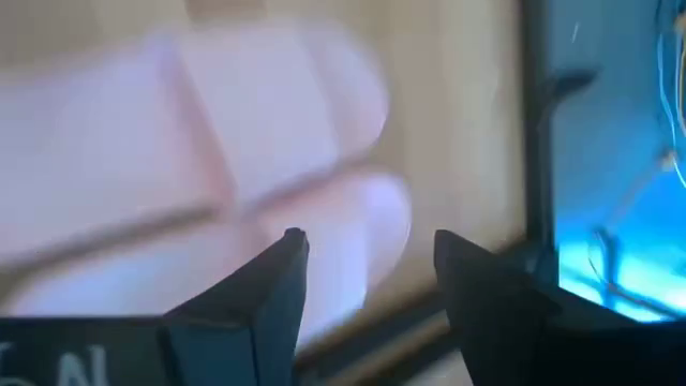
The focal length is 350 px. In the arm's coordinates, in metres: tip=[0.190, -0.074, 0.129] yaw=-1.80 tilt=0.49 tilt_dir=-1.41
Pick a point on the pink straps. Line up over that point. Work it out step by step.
Pink straps: at (214, 161)
Spot straight below the gripper: (261, 183)
Error right in the picture ≈ -0.031 m
Error up in the picture ≈ 0.016 m
Picture right, in the arm's axes = (cos(yaw), sin(yaw)) = (cos(-1.80), sin(-1.80)) = (-0.227, -0.974)
Picture up, in the arm's axes = (-sin(yaw), cos(yaw)) = (0.974, -0.227)
Move = error right × picture right + error up × picture up = -0.031 × (-0.227, -0.974) + 0.016 × (0.974, -0.227) = (0.023, 0.027) m
Goal = tip + move = (0.190, -0.074) + (0.023, 0.027) = (0.213, -0.047) m
Length of the move = √(0.023² + 0.027²) = 0.035 m
Lined up already (within 0.02 m)? 0.035 ≥ 0.02, so no
